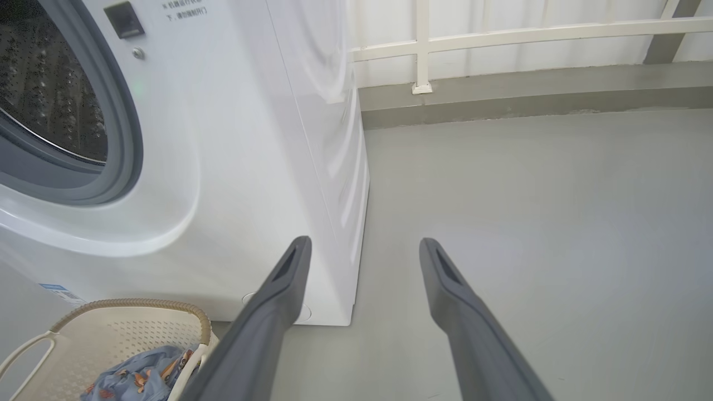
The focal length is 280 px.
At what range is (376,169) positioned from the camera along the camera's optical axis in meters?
0.79

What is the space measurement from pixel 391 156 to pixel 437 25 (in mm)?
448

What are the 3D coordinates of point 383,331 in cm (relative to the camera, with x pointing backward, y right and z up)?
(-44.0, 4.2, -21.2)

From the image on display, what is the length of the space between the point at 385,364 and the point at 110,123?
0.44 meters

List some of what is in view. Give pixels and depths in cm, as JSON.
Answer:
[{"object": "white railing", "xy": [502, 36], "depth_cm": 82.5}]

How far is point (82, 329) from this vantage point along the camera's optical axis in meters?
0.41

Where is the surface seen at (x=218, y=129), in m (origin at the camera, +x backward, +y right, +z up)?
(-0.214, -0.110, 0.056)

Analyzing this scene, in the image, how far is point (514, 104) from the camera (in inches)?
33.94

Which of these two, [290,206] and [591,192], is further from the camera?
[591,192]

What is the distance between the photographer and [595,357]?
363 mm

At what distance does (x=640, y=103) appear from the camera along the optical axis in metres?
0.81

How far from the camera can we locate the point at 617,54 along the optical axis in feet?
3.00

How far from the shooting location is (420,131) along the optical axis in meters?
0.92

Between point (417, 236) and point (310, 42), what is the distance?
0.42 m

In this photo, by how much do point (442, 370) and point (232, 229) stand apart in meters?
0.34

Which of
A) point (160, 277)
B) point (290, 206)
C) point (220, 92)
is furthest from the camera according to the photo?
point (160, 277)

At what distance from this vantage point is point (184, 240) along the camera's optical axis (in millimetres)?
317

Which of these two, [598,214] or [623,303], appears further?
[598,214]
